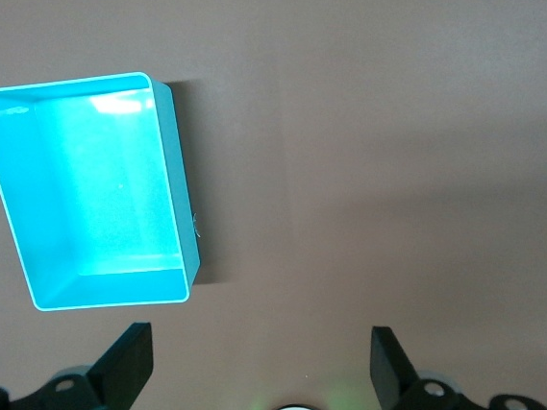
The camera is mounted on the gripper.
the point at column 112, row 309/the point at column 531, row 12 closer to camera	The point at column 531, row 12
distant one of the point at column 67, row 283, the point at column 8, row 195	The point at column 67, row 283
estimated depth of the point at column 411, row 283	0.623 meters
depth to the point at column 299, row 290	0.640 meters
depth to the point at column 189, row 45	0.553 meters
